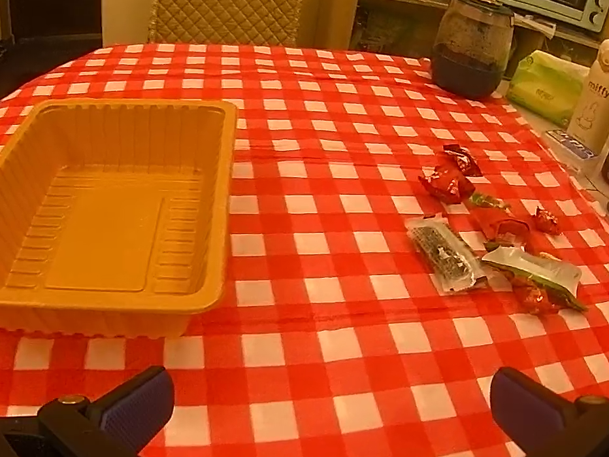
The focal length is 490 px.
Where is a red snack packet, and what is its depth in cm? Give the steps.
Location: (452, 150)
Opposite edges: (448, 144), (478, 176)
Span in the image = √((478 - 448)² + (176 - 144)²) = 44 px
Physical span ≈ 5.4 cm
Depth = focal length × physical span / span in the image = 490 × 5.4 / 44 = 60.1 cm
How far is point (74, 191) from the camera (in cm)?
42.7
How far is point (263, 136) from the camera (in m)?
0.553
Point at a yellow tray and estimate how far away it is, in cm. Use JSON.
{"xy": [93, 226], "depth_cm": 39.5}
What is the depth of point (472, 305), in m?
0.398
